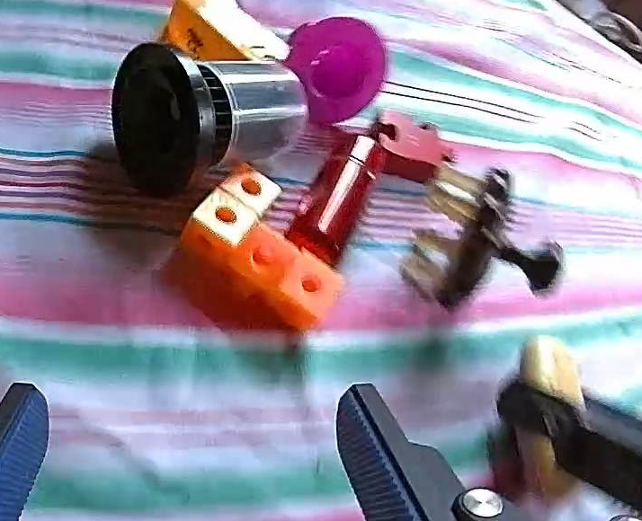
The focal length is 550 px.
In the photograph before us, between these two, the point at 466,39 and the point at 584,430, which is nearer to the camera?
the point at 584,430

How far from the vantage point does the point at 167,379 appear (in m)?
0.18

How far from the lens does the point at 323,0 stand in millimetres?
330

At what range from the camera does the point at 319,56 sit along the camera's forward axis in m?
0.25

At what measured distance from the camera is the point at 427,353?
23.3 cm

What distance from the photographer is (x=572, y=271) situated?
30.9 cm

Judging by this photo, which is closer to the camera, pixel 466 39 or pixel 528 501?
pixel 528 501

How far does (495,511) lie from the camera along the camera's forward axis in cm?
7.9

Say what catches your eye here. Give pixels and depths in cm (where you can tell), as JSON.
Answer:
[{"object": "small yellow block", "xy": [209, 26], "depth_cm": 24.1}, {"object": "black-capped clear cylinder", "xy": [195, 116]}, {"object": "red bar", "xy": [339, 197], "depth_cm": 22.2}]

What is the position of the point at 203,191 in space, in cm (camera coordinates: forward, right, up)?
(22.0, -4.7, 2.8)

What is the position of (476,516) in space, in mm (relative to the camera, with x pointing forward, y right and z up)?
(78, 26, -39)

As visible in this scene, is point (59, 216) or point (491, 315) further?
point (491, 315)

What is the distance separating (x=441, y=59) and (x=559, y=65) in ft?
0.55

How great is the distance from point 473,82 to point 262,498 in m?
0.30

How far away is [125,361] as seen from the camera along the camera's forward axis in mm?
174

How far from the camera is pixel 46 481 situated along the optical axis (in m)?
0.14

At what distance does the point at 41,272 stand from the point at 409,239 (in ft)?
0.54

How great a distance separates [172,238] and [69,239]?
0.04 metres
